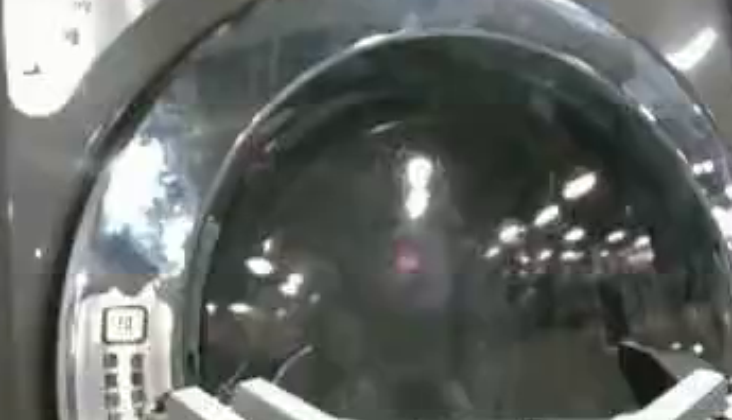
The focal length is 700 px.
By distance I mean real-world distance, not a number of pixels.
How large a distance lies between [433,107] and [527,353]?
0.201 metres

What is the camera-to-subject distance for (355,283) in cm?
50.5

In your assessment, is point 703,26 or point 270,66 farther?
point 703,26

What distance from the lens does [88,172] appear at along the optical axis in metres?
0.466

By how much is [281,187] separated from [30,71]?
176 millimetres

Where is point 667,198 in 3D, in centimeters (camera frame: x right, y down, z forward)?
(24.5, -0.9, 54.7)

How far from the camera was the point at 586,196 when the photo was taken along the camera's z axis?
553mm

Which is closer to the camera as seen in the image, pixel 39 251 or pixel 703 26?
pixel 39 251

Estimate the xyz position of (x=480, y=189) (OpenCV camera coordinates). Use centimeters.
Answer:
(9.0, -1.6, 54.0)

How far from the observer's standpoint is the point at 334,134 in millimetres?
506

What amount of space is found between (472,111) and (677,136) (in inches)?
6.76

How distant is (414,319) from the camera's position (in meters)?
0.514

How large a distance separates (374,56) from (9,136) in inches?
9.46

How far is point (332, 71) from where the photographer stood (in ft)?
1.591

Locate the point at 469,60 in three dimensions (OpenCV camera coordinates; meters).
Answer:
(0.079, -0.112, 0.518)

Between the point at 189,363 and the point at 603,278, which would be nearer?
the point at 189,363

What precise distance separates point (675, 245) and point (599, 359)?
0.113m

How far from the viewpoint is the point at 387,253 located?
51.5 centimetres

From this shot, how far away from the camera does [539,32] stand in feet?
1.733

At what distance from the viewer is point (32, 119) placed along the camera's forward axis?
1.544 feet

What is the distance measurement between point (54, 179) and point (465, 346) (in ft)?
0.990
